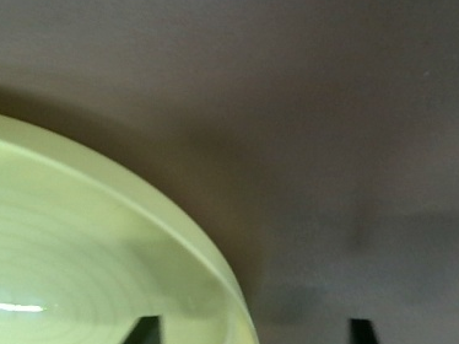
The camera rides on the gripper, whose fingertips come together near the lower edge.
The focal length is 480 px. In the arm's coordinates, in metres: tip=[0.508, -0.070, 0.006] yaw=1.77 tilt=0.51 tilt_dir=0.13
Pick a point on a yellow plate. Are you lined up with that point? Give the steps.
Yellow plate: at (33, 248)
Spot straight below the gripper: (257, 340)
Error right in the image ≈ -0.070 m
Error up in the image ≈ 0.036 m
Image right, in the arm's axes = (cos(yaw), sin(yaw)) = (cos(1.77), sin(1.77)) = (-0.198, 0.980)
Image up, in the arm's axes = (-sin(yaw), cos(yaw)) = (-0.980, -0.198)
Move = error right × image right + error up × image up = -0.070 × (-0.198, 0.980) + 0.036 × (-0.980, -0.198) = (-0.021, -0.076) m
Goal = tip + move = (0.508, -0.070) + (-0.021, -0.076) = (0.487, -0.146) m
Distance to move = √((-0.021)² + (-0.076)²) = 0.079 m
Lined up (within 0.02 m)? 0.079 ≥ 0.02, so no
